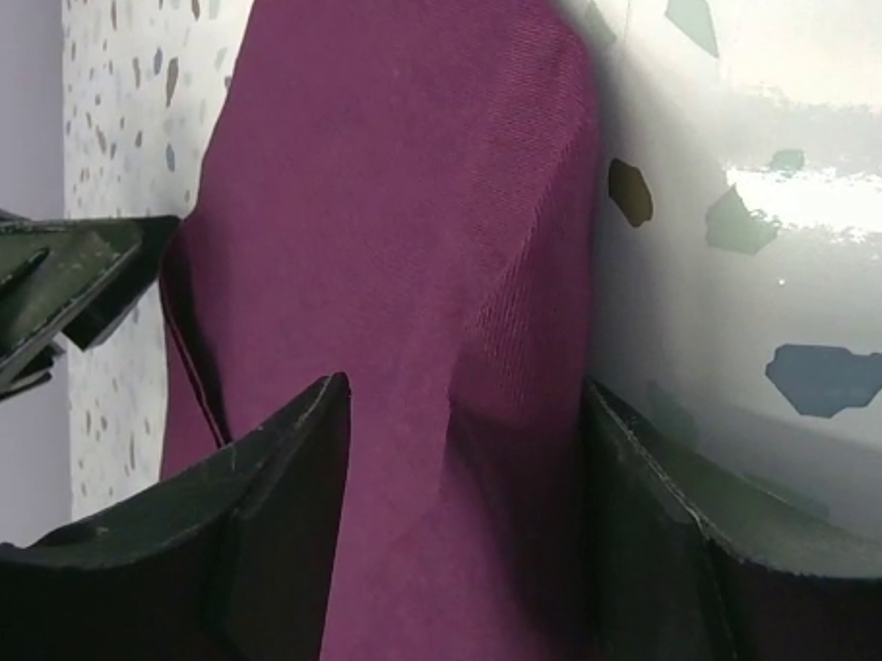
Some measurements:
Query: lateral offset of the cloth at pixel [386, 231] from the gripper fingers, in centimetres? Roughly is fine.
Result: The left/right displacement of the cloth at pixel [386, 231] relative to the tool tip is 2 cm to the left.
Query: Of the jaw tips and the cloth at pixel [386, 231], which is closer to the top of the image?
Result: The cloth at pixel [386, 231] is closer to the top edge than the jaw tips.
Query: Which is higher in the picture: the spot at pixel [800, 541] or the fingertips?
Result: In the picture, the fingertips appear higher than the spot at pixel [800, 541].
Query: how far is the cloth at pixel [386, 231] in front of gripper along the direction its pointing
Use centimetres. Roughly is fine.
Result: The approach depth from the fingertips to the cloth at pixel [386, 231] is about 6 cm.
